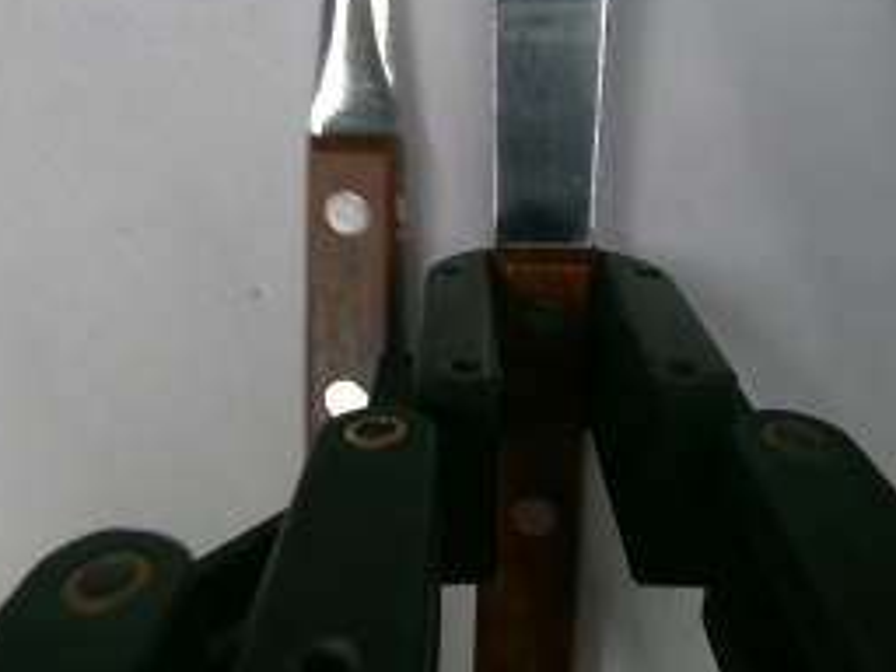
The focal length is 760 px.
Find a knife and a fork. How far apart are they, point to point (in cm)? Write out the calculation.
Knife: pixel (554, 61), depth ≈ 8.7 cm
Fork: pixel (355, 99), depth ≈ 10.9 cm
Offset across the image ≈ 2.6 cm
Depth offset = 10.9 − 8.7 = 2.2 cm
Total distance = √(offset across the image² + depth offset²) = √(2.6² + 2.2²) = 3.4 cm
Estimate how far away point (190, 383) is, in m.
0.118
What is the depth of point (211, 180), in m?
0.113
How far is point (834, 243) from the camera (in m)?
0.108
